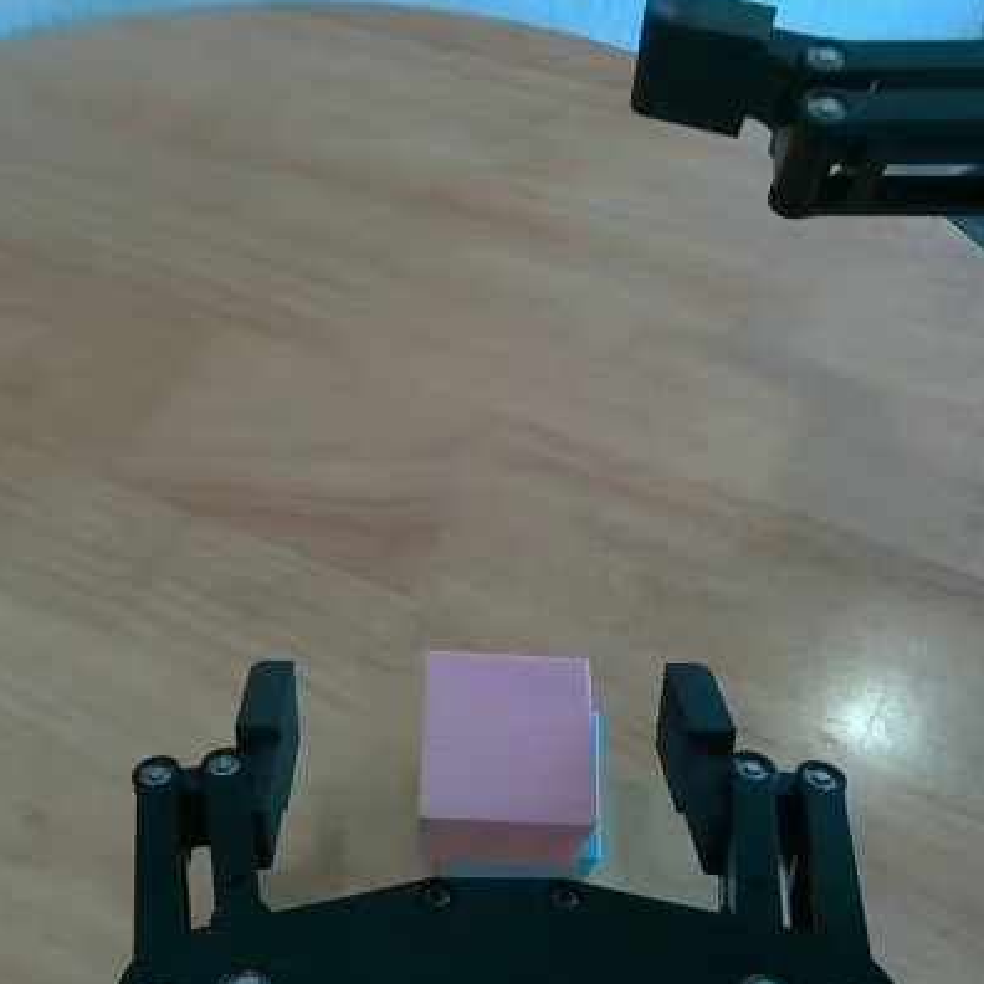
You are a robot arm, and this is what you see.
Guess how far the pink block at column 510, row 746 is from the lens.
6.3 inches

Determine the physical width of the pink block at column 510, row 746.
1.1 inches

